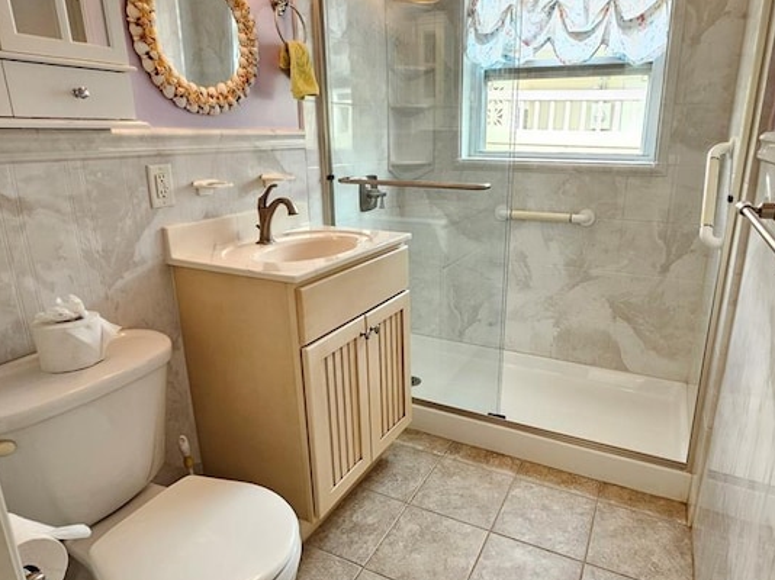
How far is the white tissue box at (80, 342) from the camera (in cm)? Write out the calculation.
Edges: (32, 333), (117, 333)
Physical size: about 17.8 cm
Apparent size = 117 - 32 = 85 px
Focal length: about 510 px
Depth = focal length * physical size / apparent size = 510 * 17.8 / 85 = 106.8 cm
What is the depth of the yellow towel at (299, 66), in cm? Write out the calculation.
Edges: (289, 40), (305, 100)
Physical size: about 21.3 cm
Apparent size = sqrt((305 - 289)^2 + (100 - 40)^2) = 62 px
Depth = focal length * physical size / apparent size = 510 * 21.3 / 62 = 175.2 cm
